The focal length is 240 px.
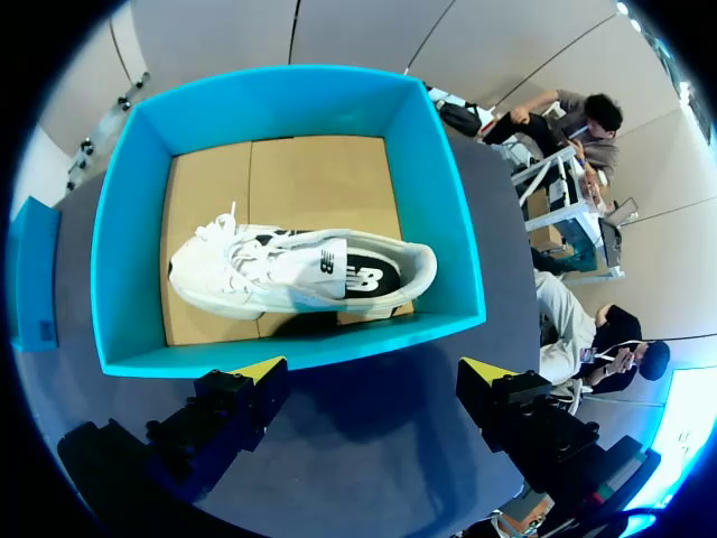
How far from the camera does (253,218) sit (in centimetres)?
27.6

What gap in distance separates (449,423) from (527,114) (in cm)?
168.3

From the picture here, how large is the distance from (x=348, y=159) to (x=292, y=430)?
399 millimetres

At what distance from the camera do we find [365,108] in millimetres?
267

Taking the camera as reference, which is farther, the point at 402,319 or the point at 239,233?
the point at 402,319

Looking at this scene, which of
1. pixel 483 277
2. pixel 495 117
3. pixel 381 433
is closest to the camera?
pixel 381 433

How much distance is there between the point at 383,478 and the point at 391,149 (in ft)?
1.739

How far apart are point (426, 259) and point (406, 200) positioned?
0.136m

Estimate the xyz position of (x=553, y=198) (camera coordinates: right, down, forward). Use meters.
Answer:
(0.870, -0.372, 0.853)

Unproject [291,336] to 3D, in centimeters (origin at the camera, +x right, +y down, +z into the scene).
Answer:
(-9.5, 7.0, 25.6)

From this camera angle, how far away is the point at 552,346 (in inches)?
35.94

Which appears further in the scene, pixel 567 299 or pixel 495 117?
pixel 495 117

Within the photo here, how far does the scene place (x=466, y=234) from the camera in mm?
209

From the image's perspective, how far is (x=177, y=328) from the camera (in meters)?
0.225

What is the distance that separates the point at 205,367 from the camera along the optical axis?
0.130m

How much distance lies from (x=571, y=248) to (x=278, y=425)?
142.8 cm

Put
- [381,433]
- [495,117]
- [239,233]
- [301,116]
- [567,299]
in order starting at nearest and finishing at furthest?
1. [239,233]
2. [301,116]
3. [381,433]
4. [567,299]
5. [495,117]

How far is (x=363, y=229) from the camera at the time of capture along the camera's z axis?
1.049 ft

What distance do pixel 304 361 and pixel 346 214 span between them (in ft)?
0.716

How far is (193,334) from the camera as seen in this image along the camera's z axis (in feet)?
0.761

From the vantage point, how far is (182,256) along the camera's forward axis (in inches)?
7.52

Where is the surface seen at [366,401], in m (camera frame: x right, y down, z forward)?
(-0.010, 0.175, 0.296)

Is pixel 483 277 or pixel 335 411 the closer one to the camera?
pixel 335 411
